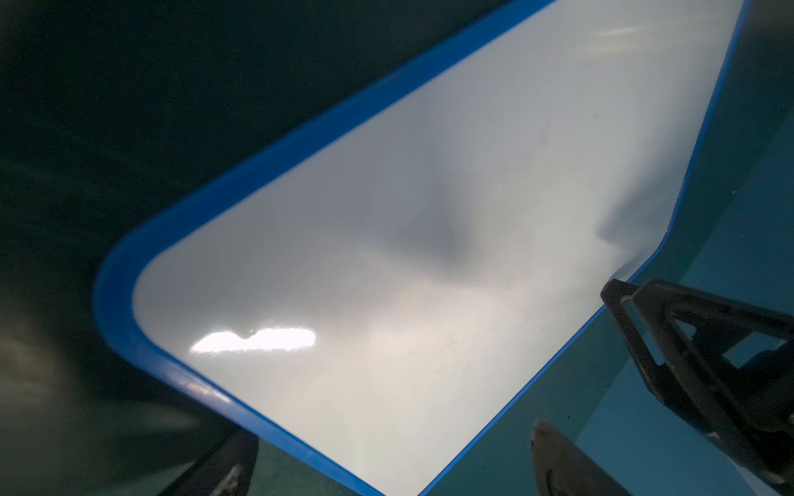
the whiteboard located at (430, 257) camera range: 10.4 cm.
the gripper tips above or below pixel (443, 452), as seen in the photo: Above.
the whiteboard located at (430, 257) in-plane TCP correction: Right 1.4 cm, up 4.2 cm.
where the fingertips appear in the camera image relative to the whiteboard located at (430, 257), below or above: Below.
